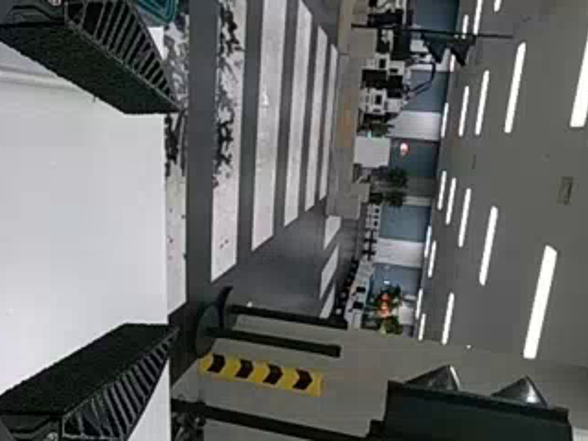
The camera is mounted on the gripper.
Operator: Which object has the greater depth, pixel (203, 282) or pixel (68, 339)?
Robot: pixel (203, 282)
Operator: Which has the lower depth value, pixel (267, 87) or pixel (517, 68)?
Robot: pixel (267, 87)
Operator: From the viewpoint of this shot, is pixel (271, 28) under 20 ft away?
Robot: yes
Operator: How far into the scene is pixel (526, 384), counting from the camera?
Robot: approx. 5.6 ft
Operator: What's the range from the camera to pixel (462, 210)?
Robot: approx. 28.4 ft
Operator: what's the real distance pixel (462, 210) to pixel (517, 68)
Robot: approx. 12.1 ft
